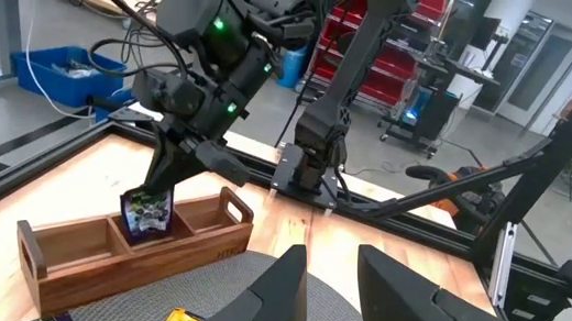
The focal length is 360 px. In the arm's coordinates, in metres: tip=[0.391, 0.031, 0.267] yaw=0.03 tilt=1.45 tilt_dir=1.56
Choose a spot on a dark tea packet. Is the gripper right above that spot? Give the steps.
Dark tea packet: pixel (146, 212)
Going straight down, the gripper lands: below the picture
Error right in the picture: about -0.134 m
Error up in the picture: about 0.267 m
Picture right, in the arm's axes = (cos(yaw), sin(yaw)) = (cos(0.03), sin(0.03)) = (1.000, 0.030)
Picture up, in the arm's axes = (-sin(yaw), cos(yaw)) = (-0.030, 1.000)
Move = error right * picture right + error up * picture up = -0.134 * (1.000, 0.030) + 0.267 * (-0.030, 1.000) = (-0.142, 0.263) m
New position = tip + move = (0.391, 0.031) + (-0.142, 0.263) = (0.249, 0.294) m
Length of the move = sqrt((-0.142)^2 + 0.263^2) = 0.299 m
Lined up (within 0.02 m)? 0.299 >= 0.02, so no
